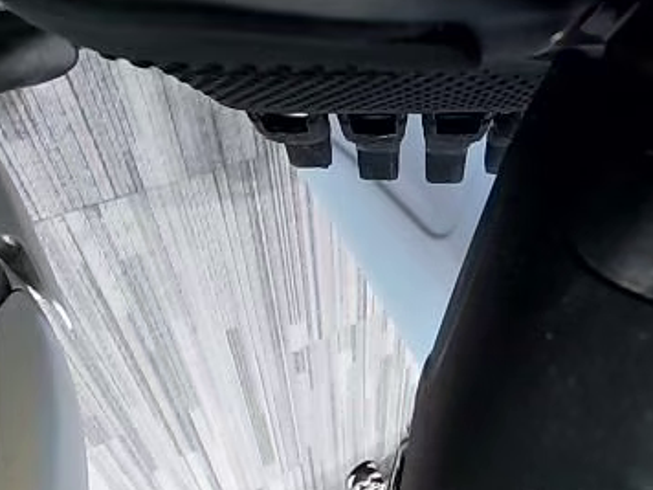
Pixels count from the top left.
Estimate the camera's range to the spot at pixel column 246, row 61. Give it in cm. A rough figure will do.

approximately 6 cm

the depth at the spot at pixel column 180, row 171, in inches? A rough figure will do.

approximately 30 in

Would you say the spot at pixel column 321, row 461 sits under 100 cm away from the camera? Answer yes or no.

no

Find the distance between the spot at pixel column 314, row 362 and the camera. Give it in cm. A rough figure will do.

approximately 113 cm

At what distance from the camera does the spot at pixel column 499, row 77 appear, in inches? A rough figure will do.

approximately 3 in

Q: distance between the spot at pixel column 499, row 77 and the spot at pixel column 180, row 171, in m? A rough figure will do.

approximately 0.74 m

